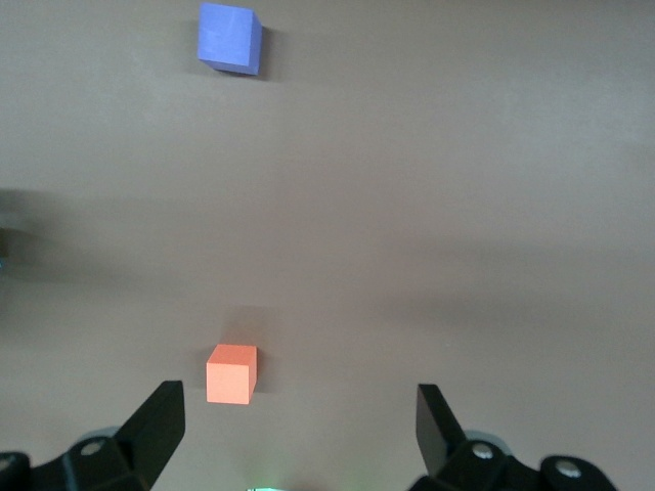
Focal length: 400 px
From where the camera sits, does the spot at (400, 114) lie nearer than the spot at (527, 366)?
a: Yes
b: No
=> a
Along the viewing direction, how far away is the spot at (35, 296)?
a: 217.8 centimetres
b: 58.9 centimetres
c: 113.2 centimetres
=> b
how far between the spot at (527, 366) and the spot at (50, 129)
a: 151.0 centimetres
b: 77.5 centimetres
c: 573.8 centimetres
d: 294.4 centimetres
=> b
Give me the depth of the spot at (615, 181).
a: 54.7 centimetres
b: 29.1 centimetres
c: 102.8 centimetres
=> a
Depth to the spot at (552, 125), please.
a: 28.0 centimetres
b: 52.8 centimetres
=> b
